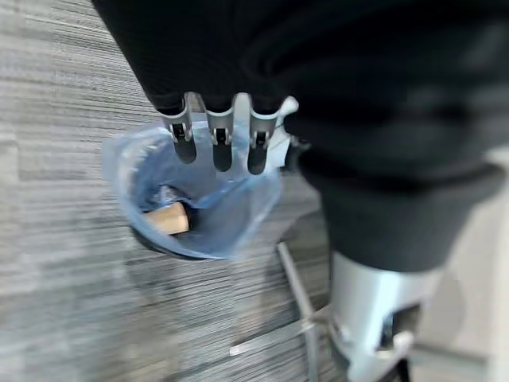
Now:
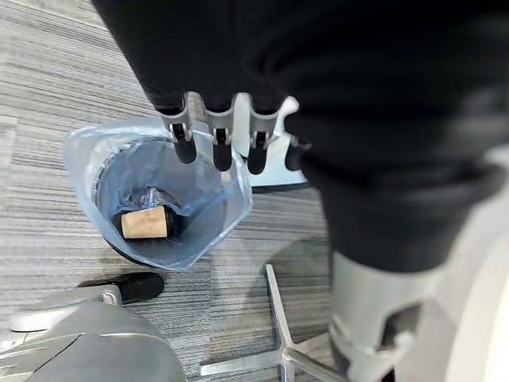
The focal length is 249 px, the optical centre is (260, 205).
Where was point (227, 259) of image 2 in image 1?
[242, 243]
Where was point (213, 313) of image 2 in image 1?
[236, 296]
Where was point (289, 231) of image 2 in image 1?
[294, 212]
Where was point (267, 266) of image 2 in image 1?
[280, 244]
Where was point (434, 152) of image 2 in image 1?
on the gripper
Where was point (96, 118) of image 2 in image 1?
[96, 123]
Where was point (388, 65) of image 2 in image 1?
on the gripper
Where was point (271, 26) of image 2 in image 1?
on the gripper
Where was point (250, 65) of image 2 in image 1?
on the gripper
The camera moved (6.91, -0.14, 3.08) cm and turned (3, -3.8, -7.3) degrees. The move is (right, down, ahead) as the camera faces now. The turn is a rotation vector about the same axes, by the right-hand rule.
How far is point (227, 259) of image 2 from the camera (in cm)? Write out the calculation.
Match in image 1: (242, 243)
Lens distortion: small
With the camera's turn undone = (242, 243) rotated by (-3, 3.8, 7.3) degrees = (253, 255)
Disparity in x = 253 - 227 = 26 px
Pixels from centre = 253 - 260 = -7 px
Depth = (focal length * move right - pixels from centre * move ahead) / disparity = (249 * 6.91 - (-7) * 3.08) / 26 = (1720.59 - (-21.56)) / 26 = 1742.15 / 26 = 67.0 cm
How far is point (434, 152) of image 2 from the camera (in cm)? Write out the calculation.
Match in image 1: it moves with the camera, so can't triangulate
Depth by eye ≈ 4.8 cm
